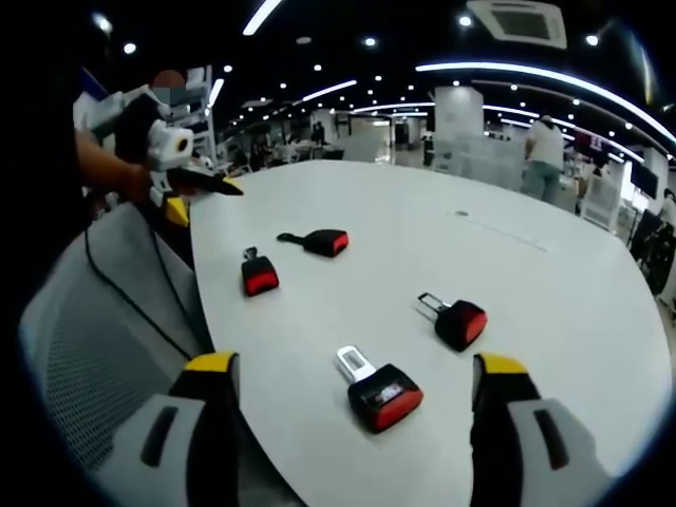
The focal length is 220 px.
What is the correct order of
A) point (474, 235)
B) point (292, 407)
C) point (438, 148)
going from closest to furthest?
point (292, 407) → point (474, 235) → point (438, 148)

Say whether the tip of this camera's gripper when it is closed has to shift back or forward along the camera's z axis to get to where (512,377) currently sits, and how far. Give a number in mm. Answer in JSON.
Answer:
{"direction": "back", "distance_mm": 59}

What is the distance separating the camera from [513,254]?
1.148 feet

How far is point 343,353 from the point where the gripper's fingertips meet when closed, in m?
0.09

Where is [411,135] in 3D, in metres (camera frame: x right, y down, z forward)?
(1.797, -3.310, 5.191)

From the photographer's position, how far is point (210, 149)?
1.79 metres

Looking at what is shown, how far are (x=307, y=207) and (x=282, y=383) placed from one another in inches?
20.66

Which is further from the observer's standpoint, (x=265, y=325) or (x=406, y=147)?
(x=406, y=147)

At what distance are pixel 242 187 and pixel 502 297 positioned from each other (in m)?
1.20

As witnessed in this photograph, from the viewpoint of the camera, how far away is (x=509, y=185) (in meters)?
0.93

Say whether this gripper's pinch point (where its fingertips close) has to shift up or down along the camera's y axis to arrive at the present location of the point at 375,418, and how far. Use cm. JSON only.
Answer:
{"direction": "down", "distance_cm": 5.7}

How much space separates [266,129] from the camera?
5100 millimetres

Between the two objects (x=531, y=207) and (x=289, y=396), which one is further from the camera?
(x=531, y=207)

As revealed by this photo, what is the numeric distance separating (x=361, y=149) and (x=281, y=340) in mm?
2261

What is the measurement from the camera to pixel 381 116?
5.20m

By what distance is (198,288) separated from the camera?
0.33 metres

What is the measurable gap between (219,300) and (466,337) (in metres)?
0.33

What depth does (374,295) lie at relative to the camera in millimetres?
289

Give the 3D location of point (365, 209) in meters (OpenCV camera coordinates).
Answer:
(0.056, -0.128, 0.580)

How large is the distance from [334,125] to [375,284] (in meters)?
6.49

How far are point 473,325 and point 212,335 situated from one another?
0.30m

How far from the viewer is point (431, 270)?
0.33m

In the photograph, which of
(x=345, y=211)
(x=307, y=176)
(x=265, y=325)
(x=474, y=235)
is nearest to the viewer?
(x=265, y=325)

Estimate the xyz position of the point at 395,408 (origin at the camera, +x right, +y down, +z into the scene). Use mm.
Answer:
(38, 114, 138)

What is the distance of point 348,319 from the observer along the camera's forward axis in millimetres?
255

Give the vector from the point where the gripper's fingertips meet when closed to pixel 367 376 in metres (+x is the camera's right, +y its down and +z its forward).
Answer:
(0.016, 0.045, 0.053)

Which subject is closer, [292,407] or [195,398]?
[195,398]
